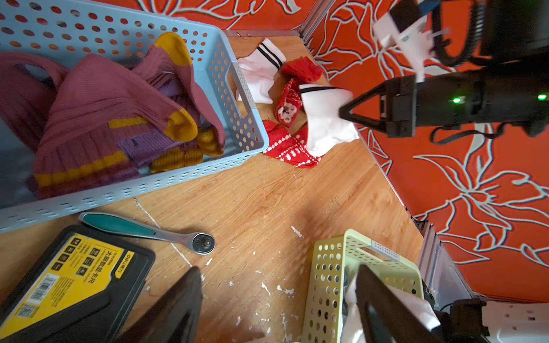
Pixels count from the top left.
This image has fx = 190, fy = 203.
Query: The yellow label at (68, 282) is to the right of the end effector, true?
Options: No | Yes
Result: No
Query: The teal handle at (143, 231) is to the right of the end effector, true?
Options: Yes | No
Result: No
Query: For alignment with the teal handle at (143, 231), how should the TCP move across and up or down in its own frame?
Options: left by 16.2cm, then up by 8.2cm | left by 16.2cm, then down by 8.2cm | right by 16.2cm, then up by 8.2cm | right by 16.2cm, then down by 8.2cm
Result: left by 16.2cm, then down by 8.2cm
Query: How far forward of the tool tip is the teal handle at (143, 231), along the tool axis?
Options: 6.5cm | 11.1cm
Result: 11.1cm
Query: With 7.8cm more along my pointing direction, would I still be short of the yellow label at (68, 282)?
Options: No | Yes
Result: No
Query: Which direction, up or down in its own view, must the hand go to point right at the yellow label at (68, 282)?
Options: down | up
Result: down
